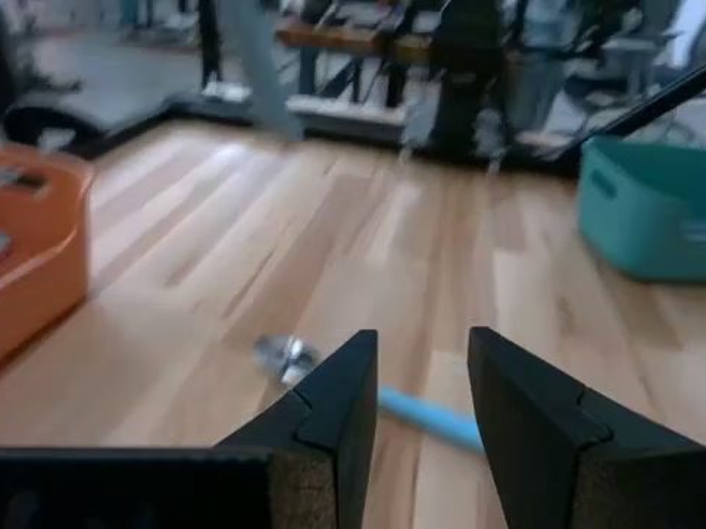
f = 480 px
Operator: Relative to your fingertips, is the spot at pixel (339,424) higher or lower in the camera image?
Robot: Lower.
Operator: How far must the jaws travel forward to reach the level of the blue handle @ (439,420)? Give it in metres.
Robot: 0.107 metres.
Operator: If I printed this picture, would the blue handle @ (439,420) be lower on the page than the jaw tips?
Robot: Yes.
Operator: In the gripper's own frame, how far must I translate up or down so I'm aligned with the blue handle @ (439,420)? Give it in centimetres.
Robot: Down: 10.2 centimetres.
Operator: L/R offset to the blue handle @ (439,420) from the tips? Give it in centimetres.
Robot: Right: 1.7 centimetres.
